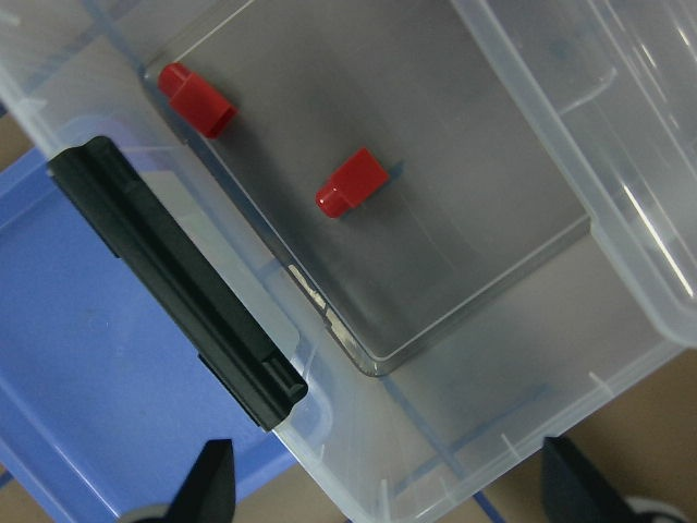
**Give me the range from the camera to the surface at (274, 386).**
approx. 27.5 cm

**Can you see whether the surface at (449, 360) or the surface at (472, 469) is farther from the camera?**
the surface at (449, 360)

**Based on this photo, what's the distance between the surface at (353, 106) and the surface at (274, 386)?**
approx. 24.3 cm

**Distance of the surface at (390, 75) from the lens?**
approx. 40.9 cm

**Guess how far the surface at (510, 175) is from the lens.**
approx. 42.4 cm

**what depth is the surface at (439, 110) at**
approx. 41.5 cm

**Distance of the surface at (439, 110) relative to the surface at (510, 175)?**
approx. 8.1 cm

